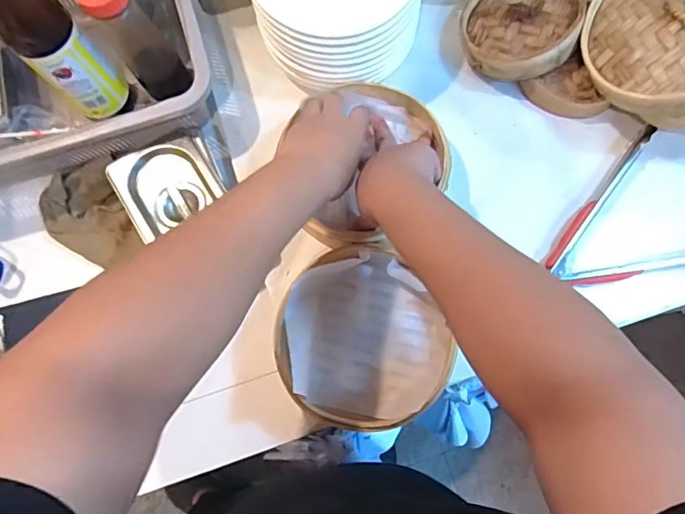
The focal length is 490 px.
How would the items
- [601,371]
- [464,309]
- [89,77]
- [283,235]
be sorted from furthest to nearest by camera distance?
[89,77], [283,235], [464,309], [601,371]

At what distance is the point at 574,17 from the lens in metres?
0.57

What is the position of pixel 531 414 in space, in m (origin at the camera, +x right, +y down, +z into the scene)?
(0.131, 0.110, 0.325)

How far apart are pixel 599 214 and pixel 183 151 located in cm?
50.6

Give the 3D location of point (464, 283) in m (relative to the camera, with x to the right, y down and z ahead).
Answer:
(0.097, 0.021, 0.377)

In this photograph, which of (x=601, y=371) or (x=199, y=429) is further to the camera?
(x=199, y=429)

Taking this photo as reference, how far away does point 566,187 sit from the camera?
0.60m

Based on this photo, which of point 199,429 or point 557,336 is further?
point 199,429

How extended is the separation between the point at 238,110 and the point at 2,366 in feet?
1.50

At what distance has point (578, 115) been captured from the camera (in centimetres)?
61.0

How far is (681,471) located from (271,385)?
453 mm

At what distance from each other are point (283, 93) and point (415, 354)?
39.4cm

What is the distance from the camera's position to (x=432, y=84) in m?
0.64

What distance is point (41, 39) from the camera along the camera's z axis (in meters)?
0.56

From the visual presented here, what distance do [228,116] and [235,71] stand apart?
0.215ft

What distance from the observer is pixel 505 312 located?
1.141 feet

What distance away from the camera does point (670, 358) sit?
1.43 m

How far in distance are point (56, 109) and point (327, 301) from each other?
0.47 m

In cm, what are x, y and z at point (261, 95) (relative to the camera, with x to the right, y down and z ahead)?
(-10.5, -21.2, 66.9)

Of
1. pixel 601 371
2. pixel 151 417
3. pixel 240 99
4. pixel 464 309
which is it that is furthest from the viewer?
pixel 240 99

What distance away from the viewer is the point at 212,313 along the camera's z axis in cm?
36.1

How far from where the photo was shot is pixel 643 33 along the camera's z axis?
1.742ft

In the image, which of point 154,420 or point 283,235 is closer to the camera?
point 154,420
